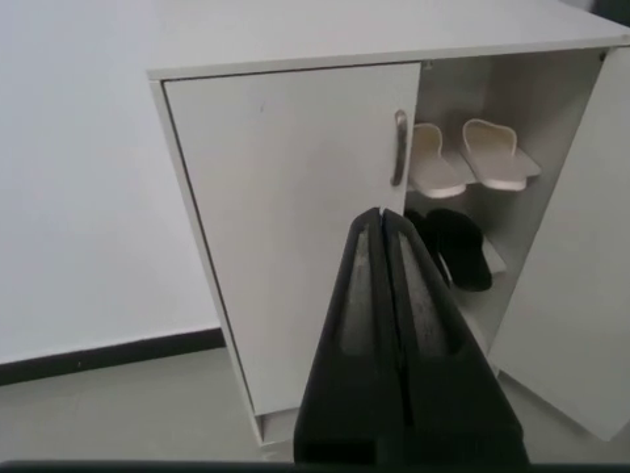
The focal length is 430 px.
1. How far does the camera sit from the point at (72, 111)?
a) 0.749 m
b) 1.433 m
a
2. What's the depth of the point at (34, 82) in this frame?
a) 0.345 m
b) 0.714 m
b
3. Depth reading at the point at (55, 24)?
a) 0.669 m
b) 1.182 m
a
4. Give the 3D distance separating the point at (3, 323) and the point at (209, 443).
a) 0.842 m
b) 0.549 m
b
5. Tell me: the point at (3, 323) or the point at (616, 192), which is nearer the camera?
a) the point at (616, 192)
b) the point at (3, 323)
a
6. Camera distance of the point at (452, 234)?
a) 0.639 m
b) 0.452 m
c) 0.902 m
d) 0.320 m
c
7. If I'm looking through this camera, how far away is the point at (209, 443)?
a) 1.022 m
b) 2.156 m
a
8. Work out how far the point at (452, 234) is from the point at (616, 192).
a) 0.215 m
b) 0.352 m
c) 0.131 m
b
